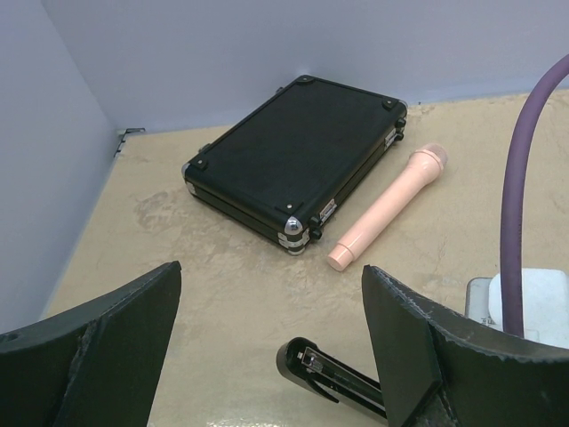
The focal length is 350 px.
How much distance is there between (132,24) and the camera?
548 mm

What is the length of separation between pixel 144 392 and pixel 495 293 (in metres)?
0.162

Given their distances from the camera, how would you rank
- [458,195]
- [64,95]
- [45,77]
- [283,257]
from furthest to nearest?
[64,95]
[45,77]
[458,195]
[283,257]

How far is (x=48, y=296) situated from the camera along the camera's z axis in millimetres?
461

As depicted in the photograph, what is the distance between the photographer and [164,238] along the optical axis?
0.480 metres

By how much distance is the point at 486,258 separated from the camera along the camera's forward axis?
0.404m

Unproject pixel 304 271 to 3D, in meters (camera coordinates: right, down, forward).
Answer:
(0.017, 0.067, 0.421)

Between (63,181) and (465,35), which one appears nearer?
(63,181)

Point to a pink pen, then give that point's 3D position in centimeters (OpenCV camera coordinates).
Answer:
(386, 209), at (11.9, -0.8, 43.0)

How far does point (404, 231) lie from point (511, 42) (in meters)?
0.406

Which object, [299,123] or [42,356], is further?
[299,123]

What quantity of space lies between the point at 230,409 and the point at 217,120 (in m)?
0.507

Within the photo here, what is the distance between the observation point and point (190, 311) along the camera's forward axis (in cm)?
40.2

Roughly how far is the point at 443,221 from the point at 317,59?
0.349 metres

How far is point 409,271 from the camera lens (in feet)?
1.329

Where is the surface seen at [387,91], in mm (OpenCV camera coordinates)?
(180, -232, 639)

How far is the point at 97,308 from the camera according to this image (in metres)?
0.093

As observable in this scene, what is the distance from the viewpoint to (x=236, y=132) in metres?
0.520

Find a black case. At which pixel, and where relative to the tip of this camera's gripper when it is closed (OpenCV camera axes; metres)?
[293, 151], offset (0.013, -0.113, 0.326)
